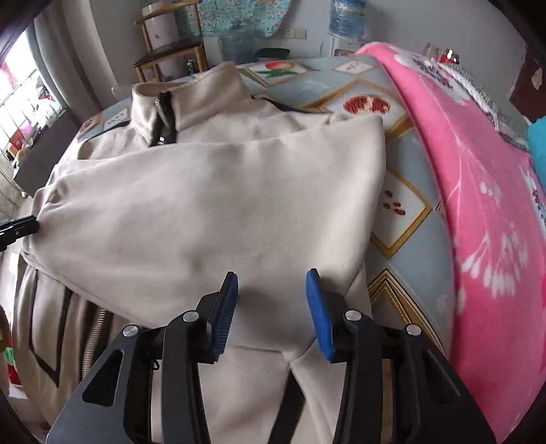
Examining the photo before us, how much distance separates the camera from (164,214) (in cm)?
16.3

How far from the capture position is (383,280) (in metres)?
0.130

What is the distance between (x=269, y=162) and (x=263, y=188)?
0.092 feet

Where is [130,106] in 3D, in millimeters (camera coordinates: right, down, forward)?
(-290, -247, 311)

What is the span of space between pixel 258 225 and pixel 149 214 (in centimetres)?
9.9

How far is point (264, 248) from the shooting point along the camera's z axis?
0.149 meters

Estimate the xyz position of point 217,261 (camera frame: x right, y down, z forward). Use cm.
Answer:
(-3.7, 2.5, 14.2)

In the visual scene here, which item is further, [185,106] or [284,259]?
[185,106]

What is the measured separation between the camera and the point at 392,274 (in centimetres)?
13.0

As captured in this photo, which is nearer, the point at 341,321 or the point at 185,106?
the point at 341,321

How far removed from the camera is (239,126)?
211 millimetres

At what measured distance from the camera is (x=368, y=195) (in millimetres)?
142

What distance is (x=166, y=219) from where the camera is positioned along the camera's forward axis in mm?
160

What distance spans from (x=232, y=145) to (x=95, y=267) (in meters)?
0.178

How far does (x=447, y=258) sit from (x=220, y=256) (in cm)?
18.5

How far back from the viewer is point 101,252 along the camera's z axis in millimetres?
145

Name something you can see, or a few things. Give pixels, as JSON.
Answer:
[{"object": "water dispenser", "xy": [347, 17]}, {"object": "pink flowered blanket", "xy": [478, 170]}, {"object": "wooden chair", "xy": [170, 47]}]
